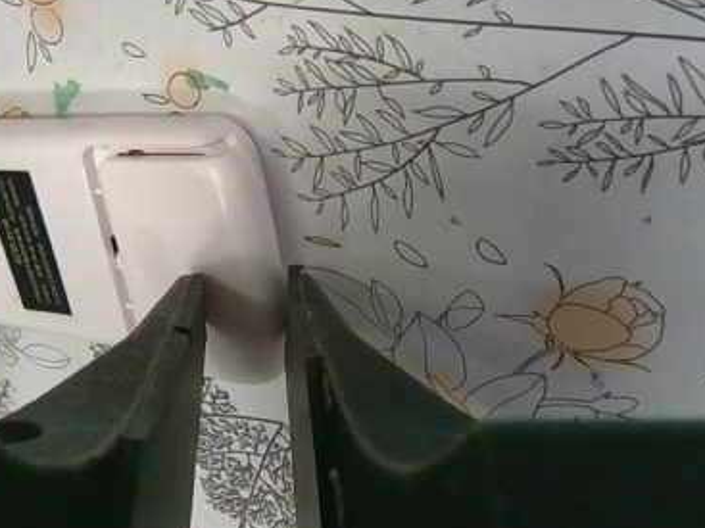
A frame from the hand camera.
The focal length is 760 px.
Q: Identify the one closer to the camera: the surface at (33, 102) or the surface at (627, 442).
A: surface at (627, 442)
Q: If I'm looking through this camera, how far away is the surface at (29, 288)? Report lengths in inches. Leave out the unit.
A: 6.9
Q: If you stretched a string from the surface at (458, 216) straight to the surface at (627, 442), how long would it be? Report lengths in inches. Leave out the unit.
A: 4.1
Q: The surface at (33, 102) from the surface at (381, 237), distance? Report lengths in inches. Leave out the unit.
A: 3.6
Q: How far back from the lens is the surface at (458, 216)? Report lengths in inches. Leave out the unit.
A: 5.5
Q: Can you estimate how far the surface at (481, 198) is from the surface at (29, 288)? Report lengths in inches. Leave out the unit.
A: 4.3
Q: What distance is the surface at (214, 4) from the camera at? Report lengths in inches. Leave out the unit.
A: 5.5
